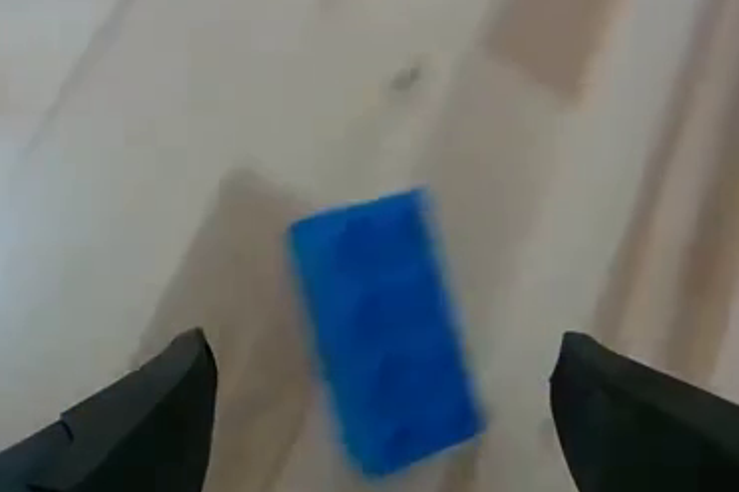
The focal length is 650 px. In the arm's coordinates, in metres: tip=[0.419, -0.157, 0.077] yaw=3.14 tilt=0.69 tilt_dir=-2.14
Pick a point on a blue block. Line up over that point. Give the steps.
Blue block: at (365, 259)
Going straight down, the gripper lands at: (263, 379)
Gap right in the picture ≈ 0.017 m
Gap up in the picture ≈ 0.027 m
Picture right, in the arm's axes = (cos(yaw), sin(yaw)) = (cos(3.14), sin(3.14)) = (-1.000, 0.002)
Picture up, in the arm's axes = (-sin(yaw), cos(yaw)) = (-0.002, -1.000)
Move = gap right × picture right + gap up × picture up = 0.017 × (-1.000, 0.002) + 0.027 × (-0.002, -1.000) = (-0.017, -0.027) m
New position = tip + move = (0.419, -0.157) + (-0.017, -0.027) = (0.402, -0.184) m
Distance to move = √((-0.017)² + (-0.027)²) = 0.032 m
Lined up to begin with (within 0.02 m)? 0.032 ≥ 0.02, so no
